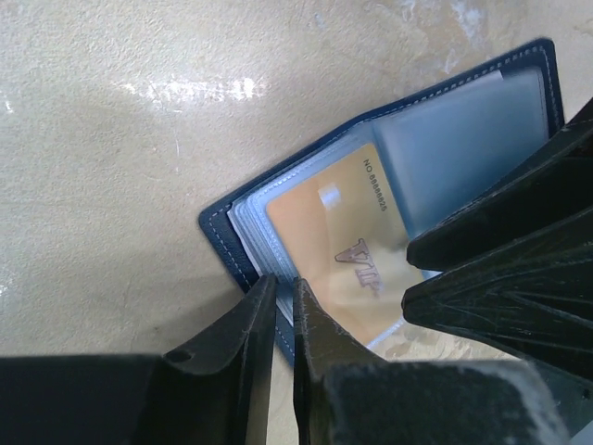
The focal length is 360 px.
the spot at <345, 347> distance to camera	3 inches
camera depth of the spot at <410, 249>	6 inches
the spot at <543, 230> range from camera	4 inches
